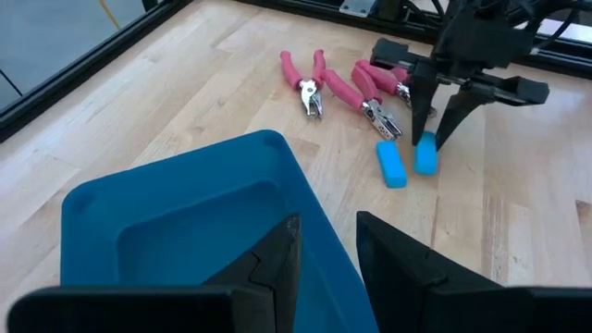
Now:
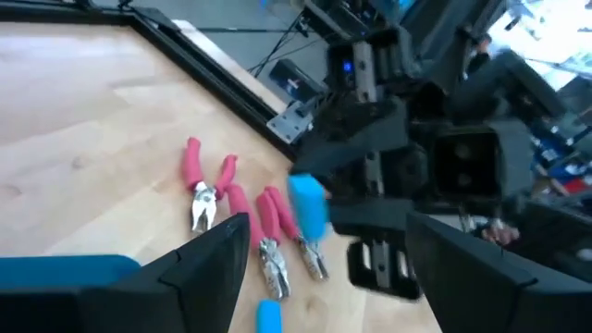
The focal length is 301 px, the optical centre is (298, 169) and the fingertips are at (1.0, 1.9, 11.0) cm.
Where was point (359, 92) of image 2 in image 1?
out of view
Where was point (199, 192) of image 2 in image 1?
[303, 89]
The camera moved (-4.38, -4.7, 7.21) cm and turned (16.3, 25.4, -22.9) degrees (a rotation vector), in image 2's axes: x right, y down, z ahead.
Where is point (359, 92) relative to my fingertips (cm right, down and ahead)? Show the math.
Match in image 1: out of view, so can't triangulate
Depth by eye: about 20.0 cm
Right of the camera = (x - centre x) * depth / focal length = (359 - 298) * 20.0 / 301 = 4.1 cm
Down from the camera = (y - centre y) * depth / focal length = (92 - 169) * 20.0 / 301 = -5.1 cm
From the fingertips = (right, down, depth) - fingertips = (4.1, -5.1, 20.0) - (1.0, 1.9, 11.0) = (3.1, -7.0, 9.0) cm
Would closing now pinch that exact spot? no
